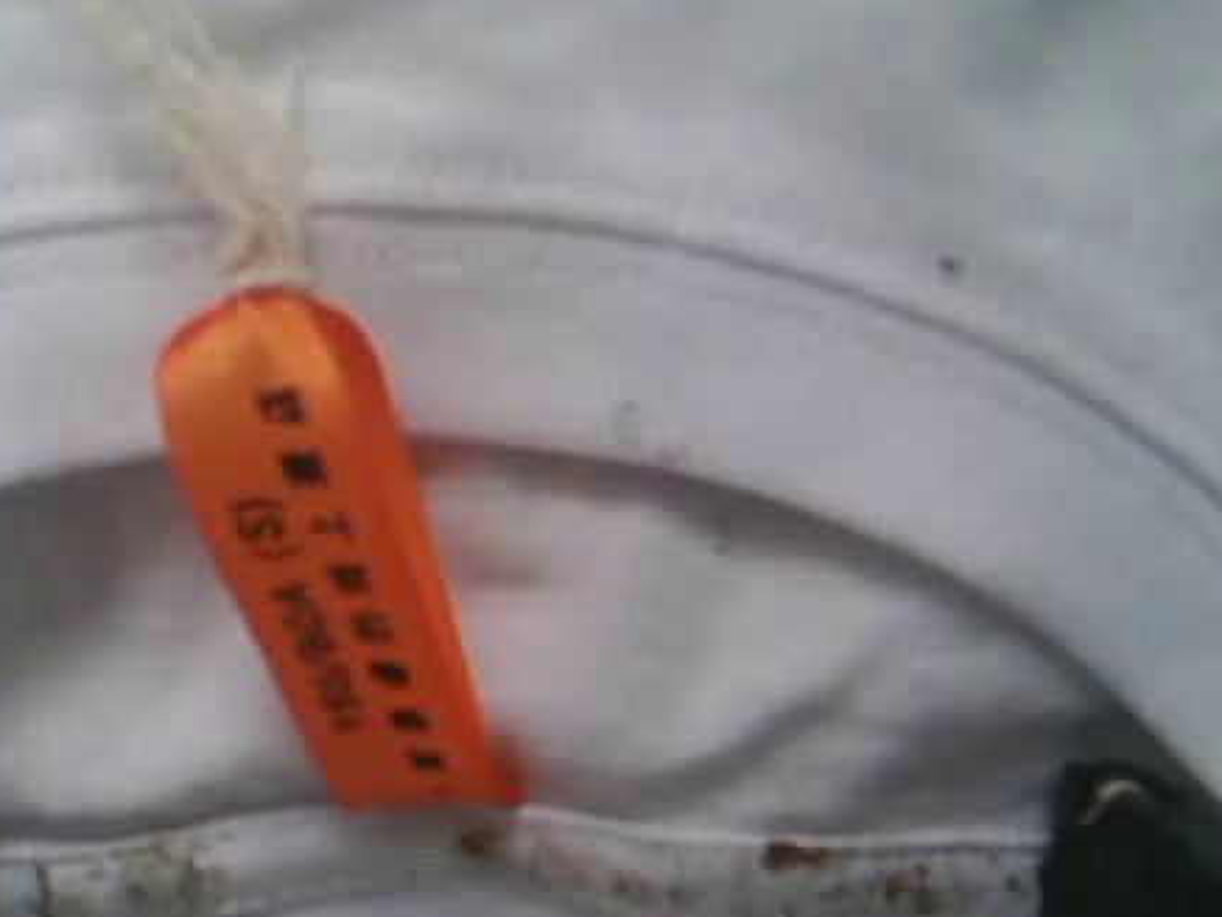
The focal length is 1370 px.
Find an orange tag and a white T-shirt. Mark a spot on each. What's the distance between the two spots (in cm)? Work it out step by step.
Orange tag: pixel (292, 459), depth ≈ 9.4 cm
White T-shirt: pixel (876, 283), depth ≈ 10.7 cm
Gap across the image ≈ 4.6 cm
Depth gap = 10.7 - 9.4 = 1.3 cm
Distance = √(gap across the image² + depth gap²) = √(4.6² + 1.3²) = 4.8 cm
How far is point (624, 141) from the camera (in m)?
0.105
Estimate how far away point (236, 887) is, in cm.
12.3
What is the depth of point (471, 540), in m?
0.112
